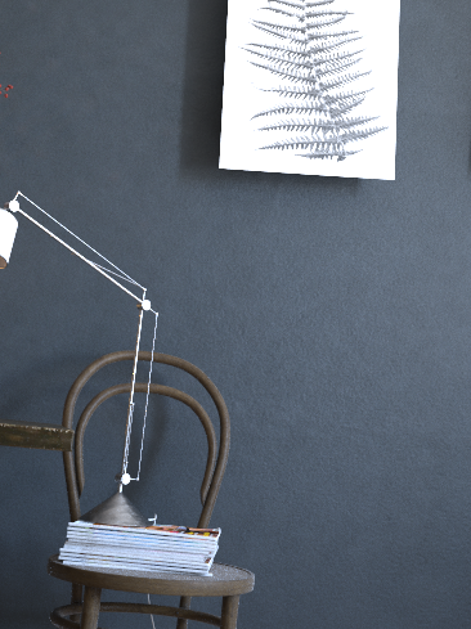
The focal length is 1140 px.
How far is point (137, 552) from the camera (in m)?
2.44
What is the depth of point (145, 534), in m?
2.45
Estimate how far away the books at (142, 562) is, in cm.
243.6
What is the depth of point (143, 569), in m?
2.43
